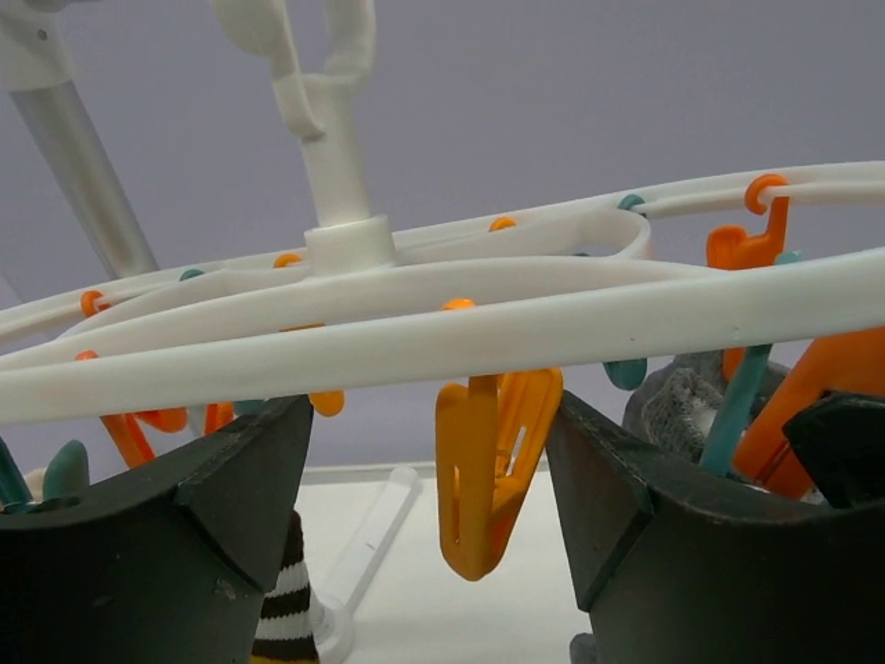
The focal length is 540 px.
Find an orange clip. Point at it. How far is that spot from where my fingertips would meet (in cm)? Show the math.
Where the fingertips would meet: at (425, 398), depth ≈ 14.9 cm
Orange clip: at (495, 418), depth ≈ 12.1 cm
Forward = object depth - fingertip depth = 12.1 - 14.9 = -2.8 cm
Right of the fingertips ≈ 1.7 cm
Down from the fingertips ≈ 0.1 cm
Distance = sqrt(forward^2 + right^2 + down^2) = sqrt((-2.8)^2 + 1.7^2 + 0.1^2) = 3.3 cm
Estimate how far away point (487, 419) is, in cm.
12.0
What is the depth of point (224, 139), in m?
0.42
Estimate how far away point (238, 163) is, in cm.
43.7
